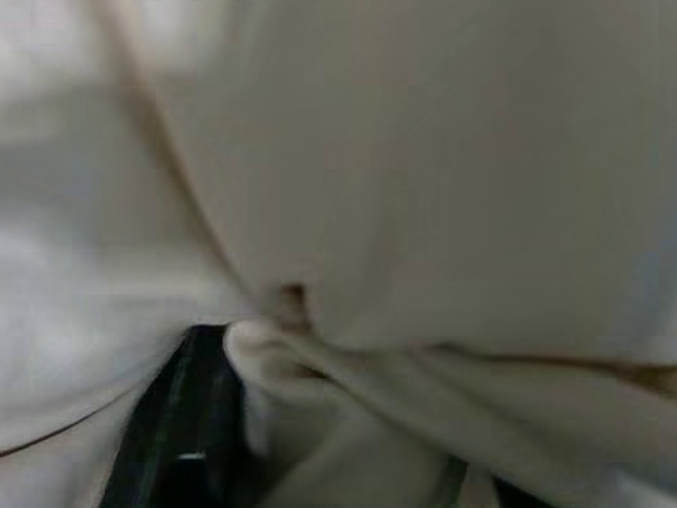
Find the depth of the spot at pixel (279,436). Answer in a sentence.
The spot at pixel (279,436) has a depth from the camera of 7.5 centimetres.
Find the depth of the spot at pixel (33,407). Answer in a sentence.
The spot at pixel (33,407) has a depth from the camera of 7.1 centimetres.
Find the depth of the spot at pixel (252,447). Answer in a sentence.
The spot at pixel (252,447) has a depth from the camera of 7.6 centimetres.
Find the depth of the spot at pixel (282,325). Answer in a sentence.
The spot at pixel (282,325) has a depth from the camera of 7.2 centimetres.
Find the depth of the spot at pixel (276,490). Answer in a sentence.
The spot at pixel (276,490) has a depth from the camera of 7.5 centimetres.
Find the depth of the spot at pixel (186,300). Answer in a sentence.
The spot at pixel (186,300) has a depth from the camera of 7.0 centimetres.
